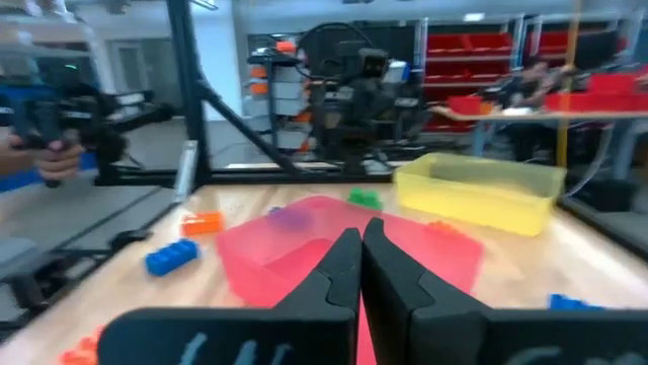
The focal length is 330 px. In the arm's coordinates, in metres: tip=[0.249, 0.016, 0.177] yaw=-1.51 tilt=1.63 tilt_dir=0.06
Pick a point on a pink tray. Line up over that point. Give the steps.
Pink tray: at (270, 248)
Spot straight below the gripper: below the picture
Error right in the picture ≈ -0.091 m
Error up in the picture ≈ 0.301 m
Picture right, in the arm's axes = (cos(yaw), sin(yaw)) = (cos(-1.51), sin(-1.51)) = (0.061, -0.998)
Picture up, in the arm's axes = (-sin(yaw), cos(yaw)) = (0.998, 0.061)
Move = error right * picture right + error up * picture up = -0.091 * (0.061, -0.998) + 0.301 * (0.998, 0.061) = (0.295, 0.109) m
Goal = tip + move = (0.249, 0.016) + (0.295, 0.109) = (0.544, 0.125) m
Length of the move = sqrt(0.295^2 + 0.109^2) = 0.314 m
Already lined up (within 0.02 m)? 0.314 >= 0.02, so no
